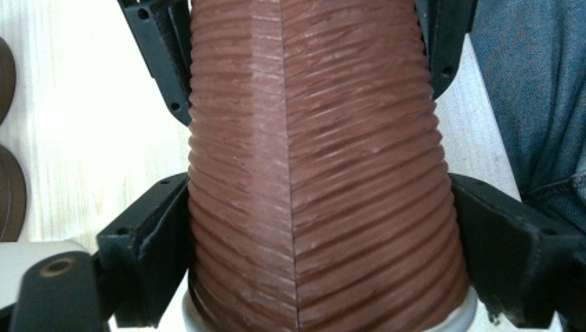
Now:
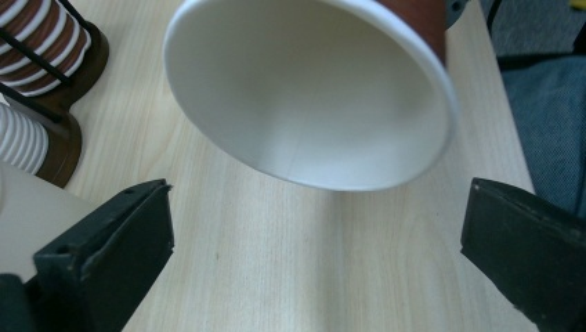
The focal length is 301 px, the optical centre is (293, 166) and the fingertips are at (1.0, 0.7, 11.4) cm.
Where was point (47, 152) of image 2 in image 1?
out of view
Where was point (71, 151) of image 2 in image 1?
[12, 189]
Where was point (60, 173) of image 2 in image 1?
[8, 224]
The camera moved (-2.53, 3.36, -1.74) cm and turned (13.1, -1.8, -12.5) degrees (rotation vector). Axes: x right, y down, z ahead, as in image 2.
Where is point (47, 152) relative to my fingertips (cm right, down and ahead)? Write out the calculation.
Same point in image 1: out of view, so can't triangulate
Estimated depth ≈ 23.8 cm
Right of the camera = (x - centre x) · depth / focal length = (47 - 293) · 23.8 / 301 = -19.5 cm
Down from the camera = (y - centre y) · depth / focal length = (152 - 166) · 23.8 / 301 = -1.1 cm
From the fingertips = (right, down, depth) - fingertips = (-19.5, -1.1, 23.8) - (1.0, 0.7, 11.4) = (-20.5, -1.8, 12.4) cm
If I closed now, would that point be between the fingertips? no
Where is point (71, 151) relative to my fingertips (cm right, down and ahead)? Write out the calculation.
Same point in image 1: (12, 189)
Lens distortion: small
Without the rotation = (12, 189) rotated by (-13.1, 1.8, 12.5) degrees = (18, 197)
Disparity in x = 18 - 71 = -53 px
Pixels from centre = 18 - 293 = -275 px
Depth = (focal length · move right - pixels from centre · move ahead) / disparity = (301 · (-2.53) - (-275) · (-1.74)) / (-53) = (-761.53 - 478.5) / (-53) = -1240.03 / (-53) = 23.4 cm
Right of the camera = (x - centre x) · depth / focal length = (71 - 293) · 23.4 / 301 = -17.3 cm
Down from the camera = (y - centre y) · depth / focal length = (151 - 166) · 23.4 / 301 = -1.2 cm
From the fingertips = (right, down, depth) - fingertips = (-17.3, -1.2, 23.4) - (1.0, 0.7, 11.4) = (-18.3, -1.9, 12.0) cm
If I closed now, would that point be between the fingertips? no
